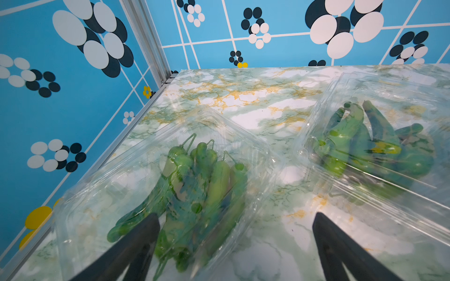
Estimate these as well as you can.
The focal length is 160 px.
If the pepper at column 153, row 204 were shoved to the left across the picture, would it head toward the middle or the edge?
The edge

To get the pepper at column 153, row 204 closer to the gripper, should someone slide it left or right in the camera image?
Right

